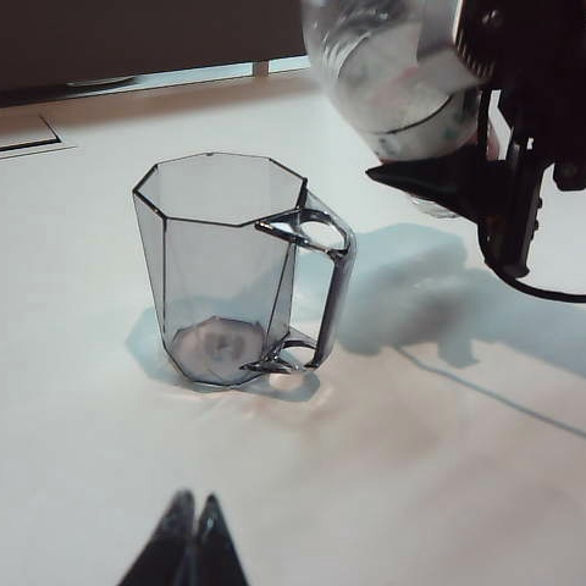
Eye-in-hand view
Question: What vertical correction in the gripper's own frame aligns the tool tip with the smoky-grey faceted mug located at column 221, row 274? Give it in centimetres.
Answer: 3 down

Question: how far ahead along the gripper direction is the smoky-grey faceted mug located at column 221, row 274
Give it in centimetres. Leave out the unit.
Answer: 16

